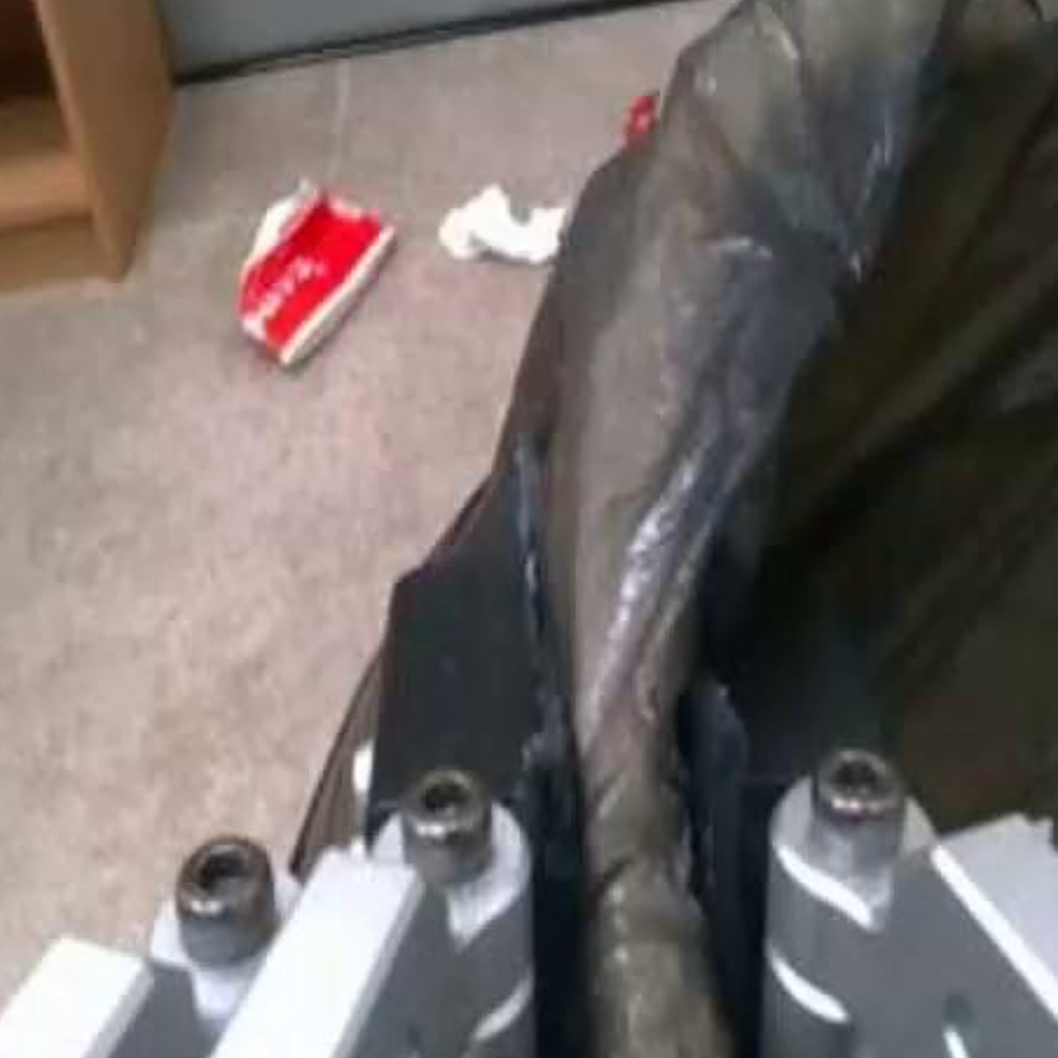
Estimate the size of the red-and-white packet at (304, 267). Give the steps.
Real size ≈ 14.4 cm
Edge pixels: (255, 341), (347, 203)
Size in pixels = √((347 − 255)² + (341 − 203)²) = 166 px
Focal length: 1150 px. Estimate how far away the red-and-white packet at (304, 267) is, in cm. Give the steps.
Depth = focal length × real size / size in pixels = 1150 × 14.4 / 166 = 99.8 cm
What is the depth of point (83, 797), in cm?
70.5
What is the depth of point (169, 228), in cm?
112.0
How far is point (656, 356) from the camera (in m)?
0.12
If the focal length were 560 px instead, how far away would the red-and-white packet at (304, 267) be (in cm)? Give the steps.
Depth = focal length × real size / size in pixels = 560 × 14.4 / 166 = 48.6 cm
